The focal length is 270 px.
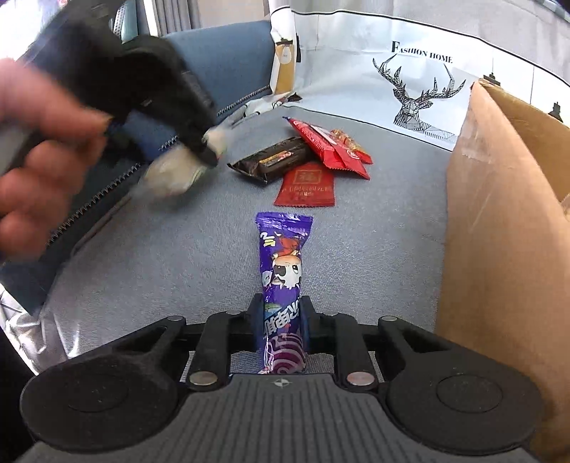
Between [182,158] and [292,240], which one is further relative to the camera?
[182,158]

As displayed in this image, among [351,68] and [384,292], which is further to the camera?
[351,68]

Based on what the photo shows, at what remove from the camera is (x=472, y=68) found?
13.08 inches

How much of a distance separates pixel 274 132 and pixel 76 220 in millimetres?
284

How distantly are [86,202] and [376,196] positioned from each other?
11.79 inches

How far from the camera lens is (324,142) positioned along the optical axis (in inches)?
11.21

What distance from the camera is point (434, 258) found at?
207mm

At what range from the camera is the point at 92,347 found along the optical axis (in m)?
0.15

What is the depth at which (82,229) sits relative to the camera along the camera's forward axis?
216 millimetres

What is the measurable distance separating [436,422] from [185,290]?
0.615 ft

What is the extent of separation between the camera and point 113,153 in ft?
0.57

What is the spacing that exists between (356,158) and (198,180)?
18.3cm

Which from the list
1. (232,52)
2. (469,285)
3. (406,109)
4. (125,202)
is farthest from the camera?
(406,109)

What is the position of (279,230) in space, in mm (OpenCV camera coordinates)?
(-2, -6, 174)

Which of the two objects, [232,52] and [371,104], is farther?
[371,104]

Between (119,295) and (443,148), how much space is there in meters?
0.45

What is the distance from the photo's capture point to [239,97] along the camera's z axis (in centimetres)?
39.0

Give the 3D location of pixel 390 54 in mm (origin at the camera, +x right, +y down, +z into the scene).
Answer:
(213, -365, 400)

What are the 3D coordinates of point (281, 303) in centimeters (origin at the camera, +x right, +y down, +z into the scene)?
(0.0, 3.3, 13.4)

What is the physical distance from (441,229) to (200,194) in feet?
0.82

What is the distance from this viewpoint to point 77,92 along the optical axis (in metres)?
0.09

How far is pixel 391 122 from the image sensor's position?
39.3cm

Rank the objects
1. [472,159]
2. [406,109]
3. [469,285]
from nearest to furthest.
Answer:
[469,285], [472,159], [406,109]
